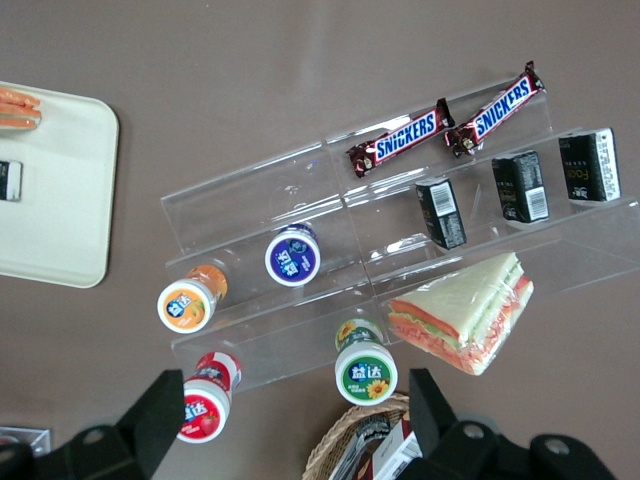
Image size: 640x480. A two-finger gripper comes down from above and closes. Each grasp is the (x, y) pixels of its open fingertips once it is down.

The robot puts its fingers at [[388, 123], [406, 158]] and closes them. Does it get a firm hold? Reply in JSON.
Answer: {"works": true}

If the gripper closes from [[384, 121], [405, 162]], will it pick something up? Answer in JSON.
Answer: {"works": true}

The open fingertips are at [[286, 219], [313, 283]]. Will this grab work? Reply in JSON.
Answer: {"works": true}

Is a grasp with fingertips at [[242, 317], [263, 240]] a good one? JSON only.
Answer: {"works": false, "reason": "finger_hits_object"}

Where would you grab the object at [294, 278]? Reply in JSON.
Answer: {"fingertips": [[261, 241], [327, 267]]}

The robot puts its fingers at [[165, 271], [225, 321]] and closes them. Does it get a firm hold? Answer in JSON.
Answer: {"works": true}

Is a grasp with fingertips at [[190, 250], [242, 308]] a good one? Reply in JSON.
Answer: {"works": false, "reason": "slips"}

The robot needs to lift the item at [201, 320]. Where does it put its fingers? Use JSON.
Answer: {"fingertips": [[168, 274], [218, 323]]}

